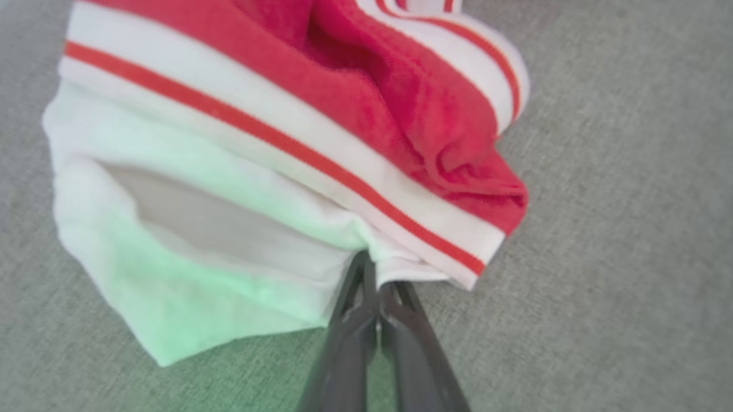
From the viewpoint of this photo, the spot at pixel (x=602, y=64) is 0.12 m away.
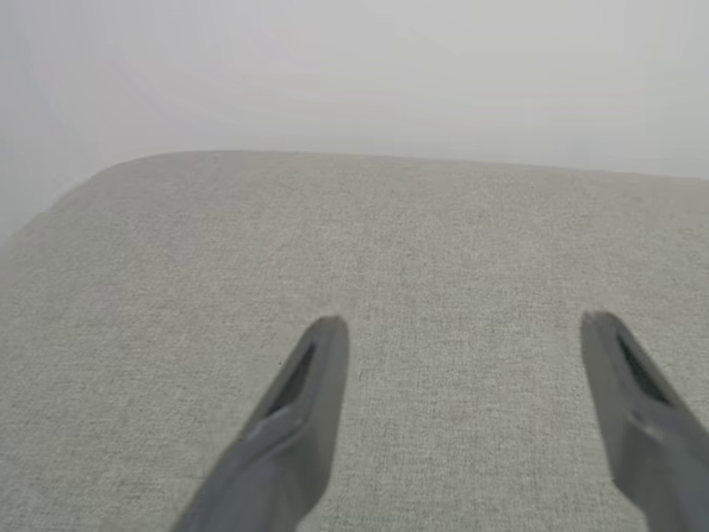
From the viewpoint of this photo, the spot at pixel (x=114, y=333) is 0.33 m away.
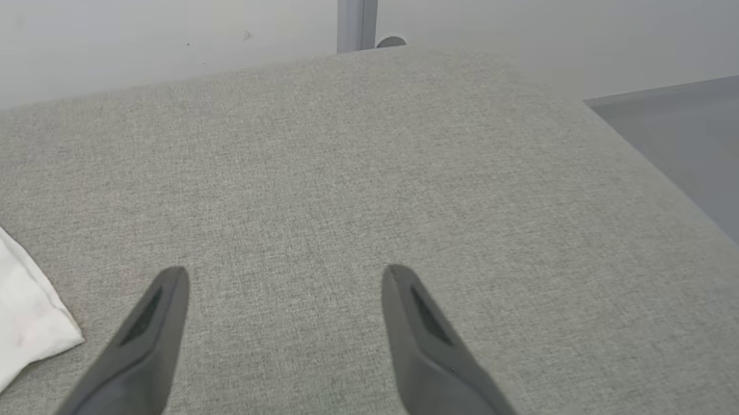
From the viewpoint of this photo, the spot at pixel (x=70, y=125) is 0.29 m away.
